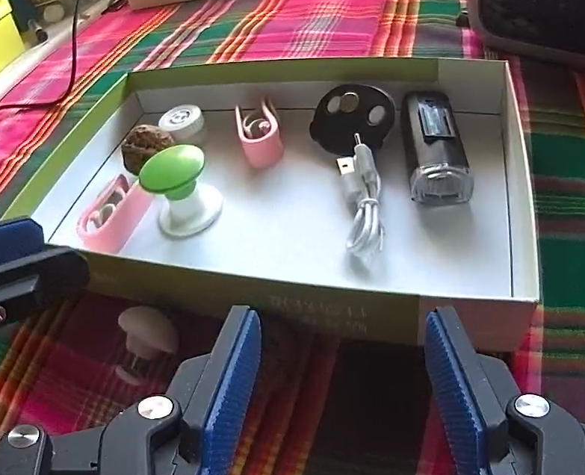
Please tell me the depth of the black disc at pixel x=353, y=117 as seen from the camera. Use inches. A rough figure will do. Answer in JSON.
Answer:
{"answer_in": 9}
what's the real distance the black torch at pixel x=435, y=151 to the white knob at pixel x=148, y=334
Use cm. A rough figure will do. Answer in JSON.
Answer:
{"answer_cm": 14}
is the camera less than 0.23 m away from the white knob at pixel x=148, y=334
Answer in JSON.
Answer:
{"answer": true}
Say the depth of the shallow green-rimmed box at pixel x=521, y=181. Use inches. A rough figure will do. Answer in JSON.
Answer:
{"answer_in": 6}
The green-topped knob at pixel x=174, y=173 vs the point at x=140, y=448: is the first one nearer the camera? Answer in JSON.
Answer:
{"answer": false}
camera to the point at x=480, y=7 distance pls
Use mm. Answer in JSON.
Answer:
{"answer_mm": 254}
